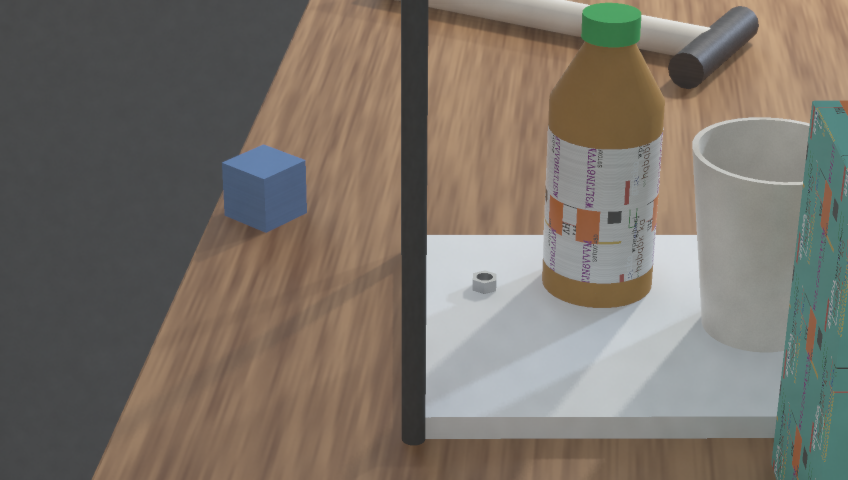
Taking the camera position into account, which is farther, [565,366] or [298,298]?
[298,298]

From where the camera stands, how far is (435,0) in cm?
138.7

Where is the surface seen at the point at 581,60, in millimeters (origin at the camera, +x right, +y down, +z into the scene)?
(80, -91, 916)

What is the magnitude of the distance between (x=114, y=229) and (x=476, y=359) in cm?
173.6

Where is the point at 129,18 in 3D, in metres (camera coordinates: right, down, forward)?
(-0.548, -0.412, 3.348)

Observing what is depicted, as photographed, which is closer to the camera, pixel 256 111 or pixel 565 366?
pixel 565 366

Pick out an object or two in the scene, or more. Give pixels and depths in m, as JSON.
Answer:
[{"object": "bottle", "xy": [603, 166], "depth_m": 0.919}, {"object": "hammer", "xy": [656, 35], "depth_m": 1.305}]

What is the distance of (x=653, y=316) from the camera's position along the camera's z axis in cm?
94.9

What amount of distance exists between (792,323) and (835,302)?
81 mm

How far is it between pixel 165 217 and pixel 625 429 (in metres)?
1.81

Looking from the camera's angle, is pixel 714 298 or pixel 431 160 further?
pixel 431 160

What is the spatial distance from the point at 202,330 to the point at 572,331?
0.644 ft

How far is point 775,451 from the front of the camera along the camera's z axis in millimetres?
839

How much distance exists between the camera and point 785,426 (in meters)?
0.82

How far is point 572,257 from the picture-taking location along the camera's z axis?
948mm

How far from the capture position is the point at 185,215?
2619 mm

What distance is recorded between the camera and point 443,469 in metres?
0.84

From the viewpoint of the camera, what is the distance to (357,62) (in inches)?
51.25
